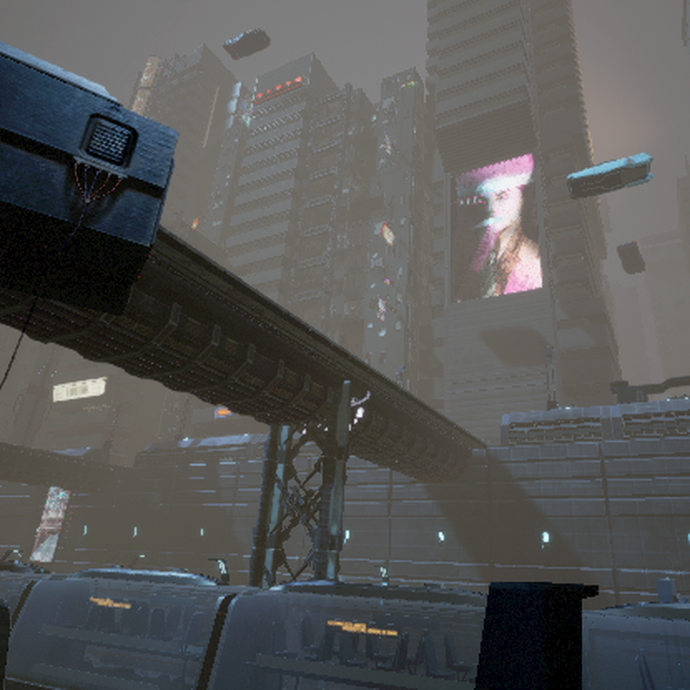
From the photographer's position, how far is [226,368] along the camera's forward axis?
14782 mm

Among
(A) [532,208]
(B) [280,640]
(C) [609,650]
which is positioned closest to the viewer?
(B) [280,640]

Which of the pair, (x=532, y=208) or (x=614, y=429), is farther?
(x=532, y=208)

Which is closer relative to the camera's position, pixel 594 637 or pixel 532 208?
pixel 594 637

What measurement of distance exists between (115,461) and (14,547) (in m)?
20.4

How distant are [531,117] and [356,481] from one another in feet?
120

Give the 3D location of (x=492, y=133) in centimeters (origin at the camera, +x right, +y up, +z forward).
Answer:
(1425, 2019, 4923)

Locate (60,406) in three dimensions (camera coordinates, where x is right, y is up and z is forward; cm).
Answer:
(-3630, -787, 7325)

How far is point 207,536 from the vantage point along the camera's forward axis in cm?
3786

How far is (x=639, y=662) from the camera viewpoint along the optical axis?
9.27 m

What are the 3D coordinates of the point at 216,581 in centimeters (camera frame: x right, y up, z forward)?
(-356, -672, 1577)

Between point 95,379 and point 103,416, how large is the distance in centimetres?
524

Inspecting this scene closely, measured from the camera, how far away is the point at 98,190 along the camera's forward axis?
4474mm

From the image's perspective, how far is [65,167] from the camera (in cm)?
449

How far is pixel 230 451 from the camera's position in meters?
40.3

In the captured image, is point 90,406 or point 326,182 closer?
point 326,182

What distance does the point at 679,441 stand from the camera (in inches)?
956

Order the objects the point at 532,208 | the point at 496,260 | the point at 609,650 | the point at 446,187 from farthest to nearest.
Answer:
the point at 496,260
the point at 532,208
the point at 446,187
the point at 609,650

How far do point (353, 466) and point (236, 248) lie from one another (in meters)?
38.1

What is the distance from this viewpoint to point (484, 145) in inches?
1966

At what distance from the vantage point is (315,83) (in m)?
69.5

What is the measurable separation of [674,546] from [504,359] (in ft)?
68.5

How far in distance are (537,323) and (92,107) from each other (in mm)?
41268
